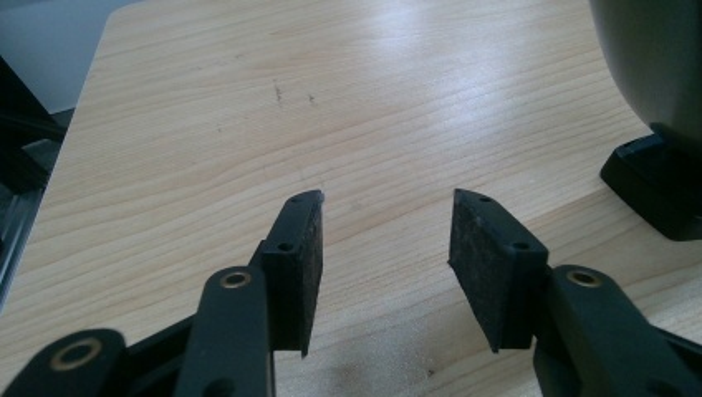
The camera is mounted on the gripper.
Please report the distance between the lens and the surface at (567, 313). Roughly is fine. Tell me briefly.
Around 0.06 metres.

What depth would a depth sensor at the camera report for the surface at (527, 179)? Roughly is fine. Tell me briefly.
0.18 metres or so.

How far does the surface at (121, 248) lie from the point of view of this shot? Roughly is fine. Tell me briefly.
Roughly 0.18 metres from the viewpoint.

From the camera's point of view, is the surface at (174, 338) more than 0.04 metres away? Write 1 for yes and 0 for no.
1

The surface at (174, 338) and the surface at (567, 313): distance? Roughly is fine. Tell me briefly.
0.07 metres or so.

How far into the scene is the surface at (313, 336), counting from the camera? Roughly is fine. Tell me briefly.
Roughly 0.14 metres from the viewpoint.

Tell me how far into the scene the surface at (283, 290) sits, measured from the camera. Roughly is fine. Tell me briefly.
Maybe 0.08 metres.

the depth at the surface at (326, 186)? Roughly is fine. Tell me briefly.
Close to 0.19 metres.

